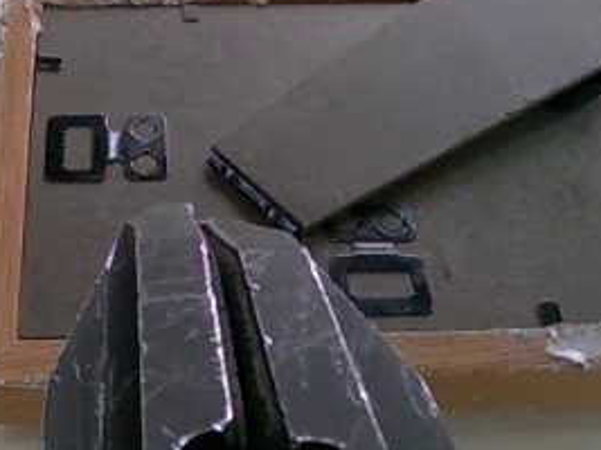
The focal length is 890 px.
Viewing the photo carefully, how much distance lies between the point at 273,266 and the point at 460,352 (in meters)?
0.111

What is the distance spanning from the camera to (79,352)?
0.073m

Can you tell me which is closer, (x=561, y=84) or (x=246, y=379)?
(x=246, y=379)

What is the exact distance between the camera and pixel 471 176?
8.43 inches

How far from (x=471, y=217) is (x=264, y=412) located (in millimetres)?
146

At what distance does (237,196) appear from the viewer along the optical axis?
0.204 metres

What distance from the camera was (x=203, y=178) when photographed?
0.206 m

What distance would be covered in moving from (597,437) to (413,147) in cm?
7.3

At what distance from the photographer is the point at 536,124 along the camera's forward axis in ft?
0.747

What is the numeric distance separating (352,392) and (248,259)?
1.9 centimetres

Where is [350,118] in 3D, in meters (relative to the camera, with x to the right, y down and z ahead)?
(0.011, -0.026, 0.218)

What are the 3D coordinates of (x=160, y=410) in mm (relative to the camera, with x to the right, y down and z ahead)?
(-10, 14, 64)

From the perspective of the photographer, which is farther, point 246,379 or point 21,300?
point 21,300

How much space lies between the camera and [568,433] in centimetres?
19.7

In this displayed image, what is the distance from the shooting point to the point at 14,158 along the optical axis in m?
0.201

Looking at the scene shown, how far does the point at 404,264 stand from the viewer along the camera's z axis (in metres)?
0.197

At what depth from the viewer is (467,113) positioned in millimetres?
220

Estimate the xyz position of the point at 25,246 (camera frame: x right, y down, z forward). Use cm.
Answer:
(-5.9, 0.5, 18.6)

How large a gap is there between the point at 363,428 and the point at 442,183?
150 mm

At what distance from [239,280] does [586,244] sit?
0.476 ft
